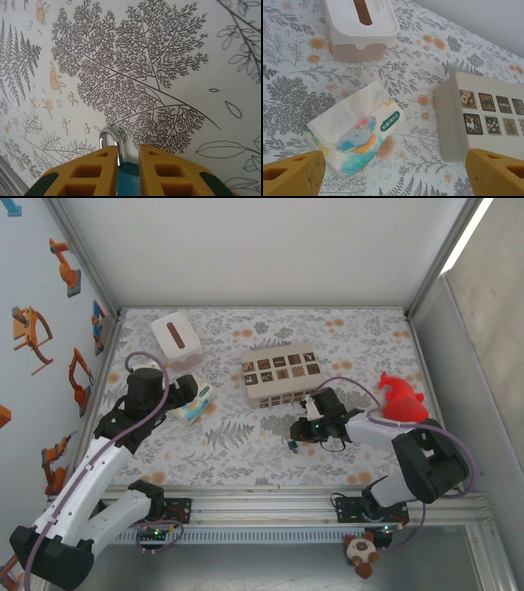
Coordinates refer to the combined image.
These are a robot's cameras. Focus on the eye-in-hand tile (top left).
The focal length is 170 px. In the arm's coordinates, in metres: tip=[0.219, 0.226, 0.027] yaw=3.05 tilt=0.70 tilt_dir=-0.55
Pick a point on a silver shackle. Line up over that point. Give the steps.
Silver shackle: pixel (110, 128)
Where the gripper would land: (142, 143)
Error right in the image ≈ -0.026 m
Error up in the image ≈ 0.004 m
Image right, in the arm's axes = (cos(yaw), sin(yaw)) = (cos(3.05), sin(3.05)) = (-0.996, 0.091)
Image up, in the arm's axes = (-sin(yaw), cos(yaw)) = (-0.091, -0.996)
Move = error right × image right + error up × image up = -0.026 × (-0.996, 0.091) + 0.004 × (-0.091, -0.996) = (0.026, -0.006) m
New position = tip + move = (0.219, 0.226) + (0.026, -0.006) = (0.245, 0.220) m
Length of the move = √(0.026² + (-0.006)²) = 0.027 m
Lined up to begin with (within 0.02 m)? 0.027 ≥ 0.02, so no
